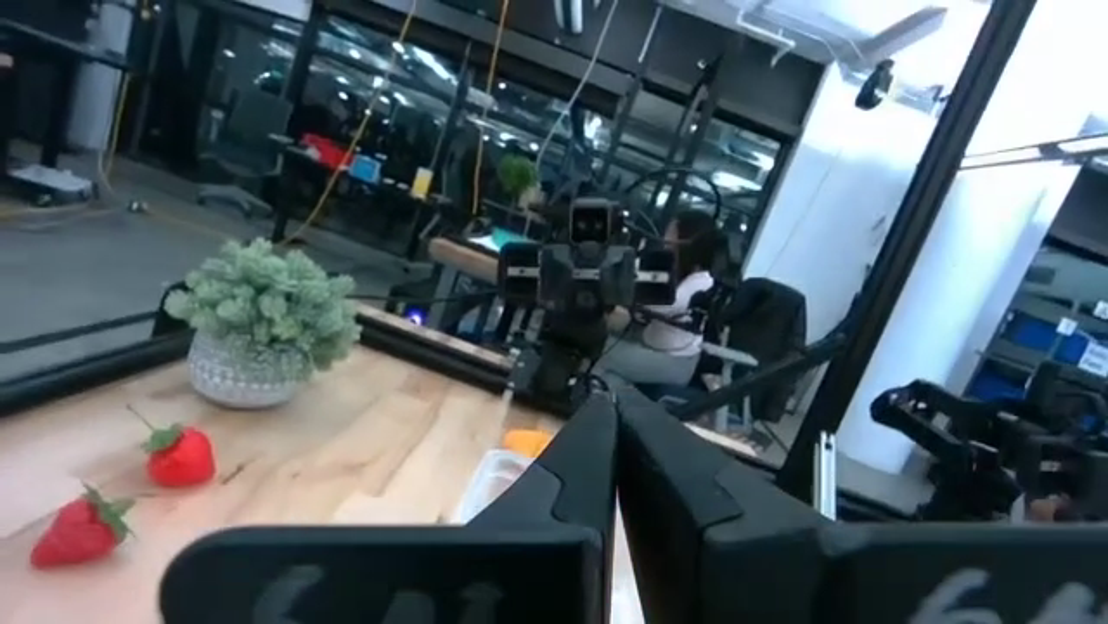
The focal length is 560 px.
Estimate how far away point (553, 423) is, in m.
0.728
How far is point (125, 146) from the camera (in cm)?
419.7
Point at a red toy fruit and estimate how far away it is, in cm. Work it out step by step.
Pixel: (87, 531)
Edges: (59, 510), (104, 556)
Size in the image = sqrt((104 - 59)^2 + (556 - 510)^2) = 64 px
True size ≈ 3.3 cm
Depth = focal length * true size / size in the image = 560 * 3.3 / 64 = 28.9 cm
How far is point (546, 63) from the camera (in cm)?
433.5
